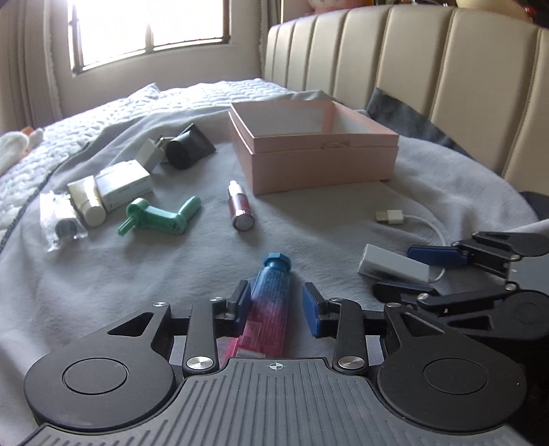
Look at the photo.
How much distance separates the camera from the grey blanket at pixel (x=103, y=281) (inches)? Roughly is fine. approx. 7 inches
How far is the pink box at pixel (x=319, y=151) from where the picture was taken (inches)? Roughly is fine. approx. 11 inches
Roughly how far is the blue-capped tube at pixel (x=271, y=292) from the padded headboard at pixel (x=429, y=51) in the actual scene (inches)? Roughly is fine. approx. 21 inches
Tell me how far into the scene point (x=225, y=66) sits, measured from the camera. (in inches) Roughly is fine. approx. 72 inches
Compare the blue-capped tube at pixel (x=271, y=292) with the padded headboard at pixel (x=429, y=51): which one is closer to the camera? the blue-capped tube
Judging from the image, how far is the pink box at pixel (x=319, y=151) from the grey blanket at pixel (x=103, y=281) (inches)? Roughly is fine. approx. 10 inches
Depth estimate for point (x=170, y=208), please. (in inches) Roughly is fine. approx. 11 inches
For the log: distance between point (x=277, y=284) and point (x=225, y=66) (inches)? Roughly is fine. approx. 87 inches
